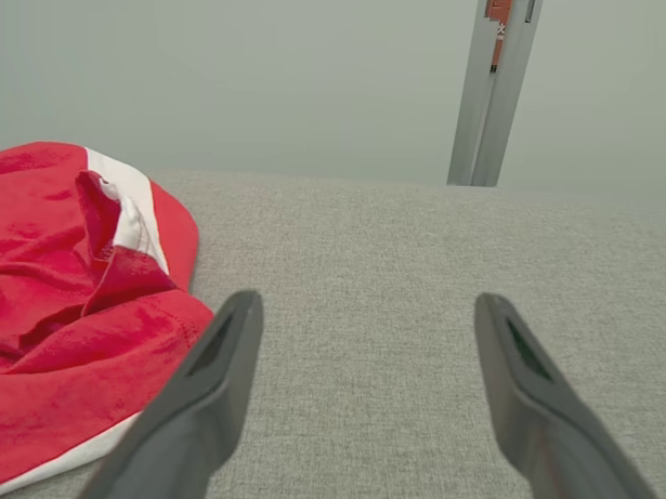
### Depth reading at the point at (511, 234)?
about 372mm

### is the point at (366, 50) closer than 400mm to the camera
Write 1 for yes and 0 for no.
0

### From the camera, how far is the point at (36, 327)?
about 224mm

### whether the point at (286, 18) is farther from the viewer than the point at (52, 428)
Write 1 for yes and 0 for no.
1

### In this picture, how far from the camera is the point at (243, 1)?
about 662mm

